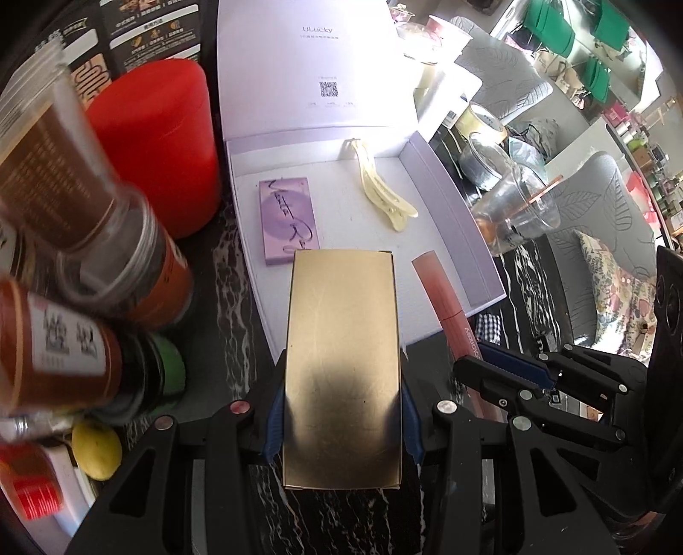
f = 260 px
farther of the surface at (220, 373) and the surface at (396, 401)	the surface at (220, 373)
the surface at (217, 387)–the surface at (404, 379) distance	17.2 cm
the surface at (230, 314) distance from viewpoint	21.8 cm
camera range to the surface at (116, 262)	10.5 cm
